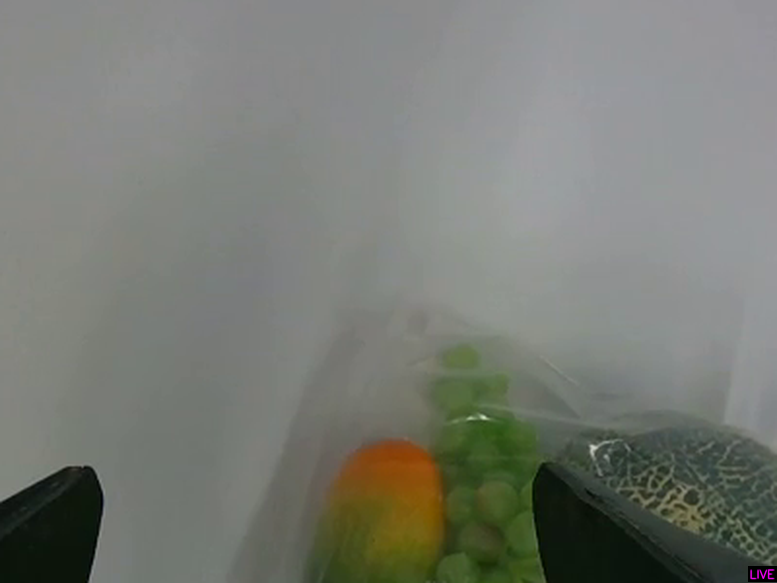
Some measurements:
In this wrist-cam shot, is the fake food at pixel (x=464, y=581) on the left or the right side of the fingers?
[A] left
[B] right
B
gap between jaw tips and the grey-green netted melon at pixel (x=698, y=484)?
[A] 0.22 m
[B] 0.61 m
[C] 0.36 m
A
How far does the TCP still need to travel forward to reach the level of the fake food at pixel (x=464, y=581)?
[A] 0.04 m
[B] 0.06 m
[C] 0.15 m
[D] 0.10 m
B
